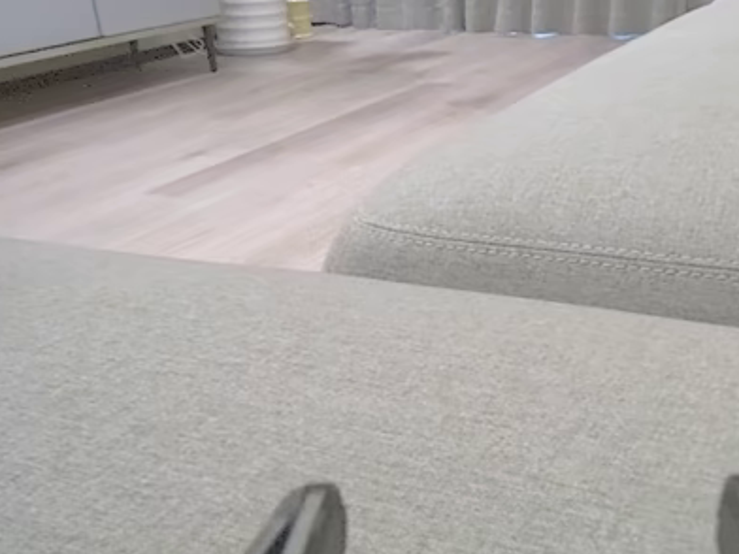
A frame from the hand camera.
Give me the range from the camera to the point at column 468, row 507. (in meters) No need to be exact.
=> 0.19 m.
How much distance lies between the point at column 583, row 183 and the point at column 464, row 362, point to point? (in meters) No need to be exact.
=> Approximately 0.29 m.
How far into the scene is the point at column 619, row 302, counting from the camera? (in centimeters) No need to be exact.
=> It's 48 cm away.
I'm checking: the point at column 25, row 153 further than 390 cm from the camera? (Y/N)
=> N.
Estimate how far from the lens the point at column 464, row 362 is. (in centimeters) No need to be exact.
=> 27 cm or so.
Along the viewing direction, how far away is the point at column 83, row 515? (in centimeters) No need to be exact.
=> 20 cm or so.
